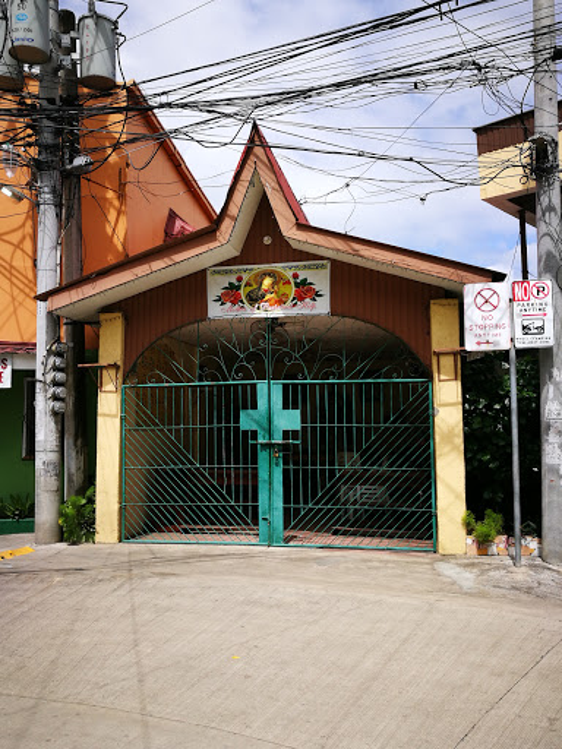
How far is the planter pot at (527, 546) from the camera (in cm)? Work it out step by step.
Endpoints: (507, 548), (541, 546)
Real span ≈ 38.3 cm
Apparent span = √((541 − 507)² + (548 − 546)²) = 34 px
Focal length ≈ 710 px
Depth = focal length × real span / apparent span = 710 × 38.3 / 34 = 799.8 cm
